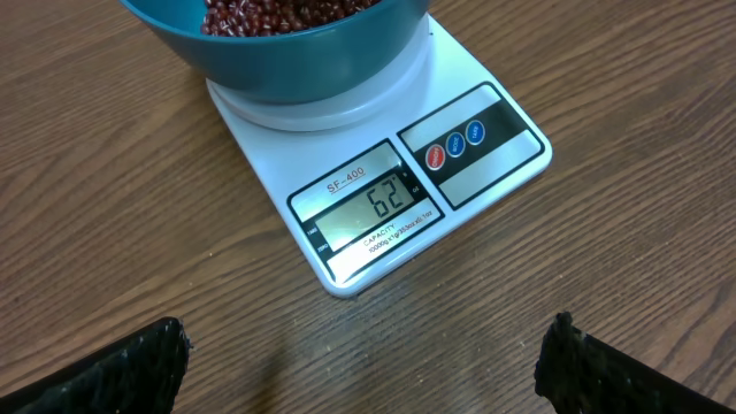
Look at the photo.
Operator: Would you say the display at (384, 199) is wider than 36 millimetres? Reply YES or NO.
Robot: NO.
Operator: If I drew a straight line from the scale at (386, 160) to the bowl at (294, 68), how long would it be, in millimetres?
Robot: 73
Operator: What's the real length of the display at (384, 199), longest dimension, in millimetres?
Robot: 52
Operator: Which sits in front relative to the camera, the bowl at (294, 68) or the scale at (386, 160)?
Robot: bowl
